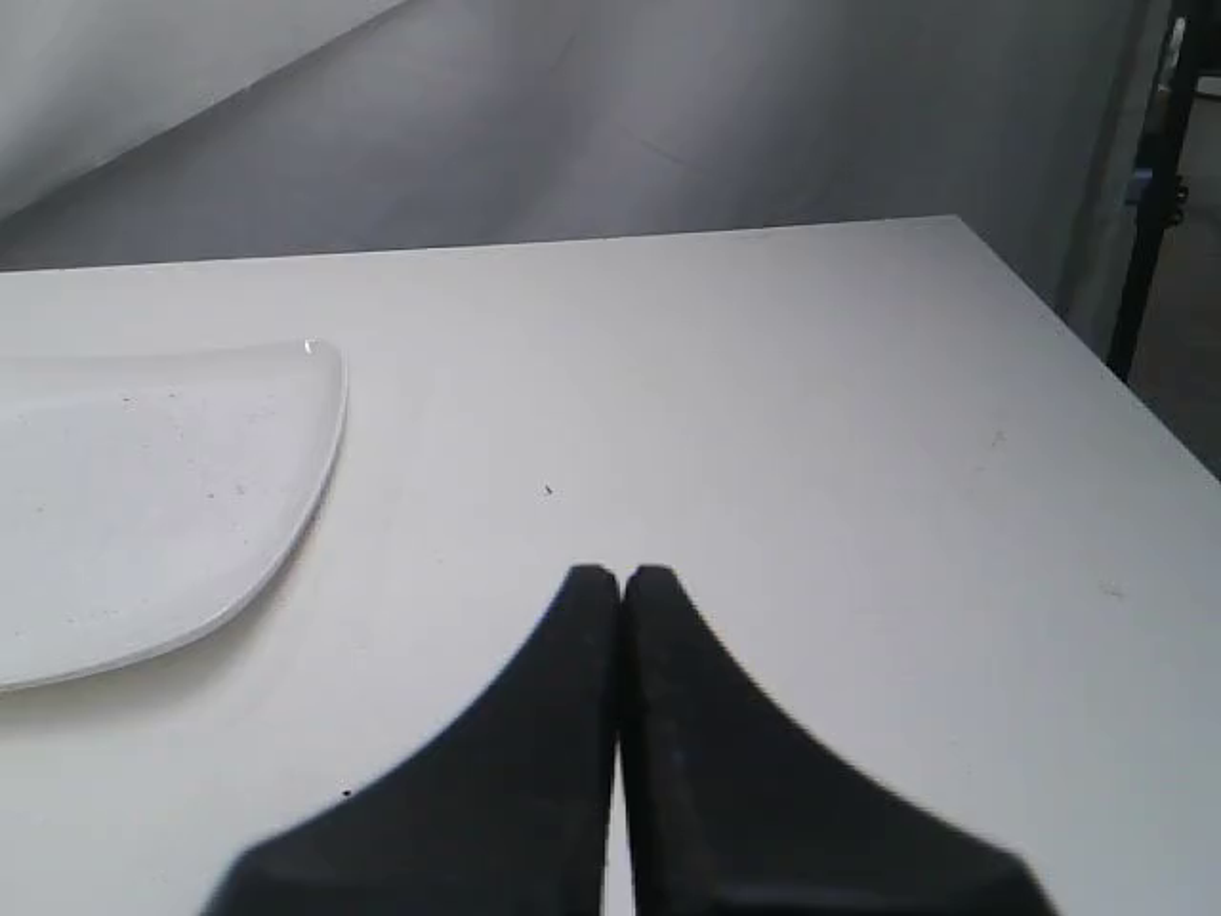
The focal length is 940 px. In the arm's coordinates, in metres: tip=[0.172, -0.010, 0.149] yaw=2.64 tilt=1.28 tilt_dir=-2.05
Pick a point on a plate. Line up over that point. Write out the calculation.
Plate: at (163, 478)
Where the gripper would land: below the image
Gap right in the image ≈ -0.217 m
Gap up in the image ≈ 0.263 m
Image right, in the arm's axes = (cos(yaw), sin(yaw)) = (cos(2.64), sin(2.64)) = (-0.877, 0.481)
Image up, in the arm's axes = (-sin(yaw), cos(yaw)) = (-0.481, -0.877)
Move = gap right · image right + gap up · image up = -0.217 · (-0.877, 0.481) + 0.263 · (-0.481, -0.877) = (0.064, -0.335) m
Target = tip + move = (0.172, -0.010) + (0.064, -0.335) = (0.236, -0.345) m
Distance to move = √(0.064² + (-0.335)²) = 0.341 m
Lined up already (within 0.02 m)? 0.341 ≥ 0.02, so no
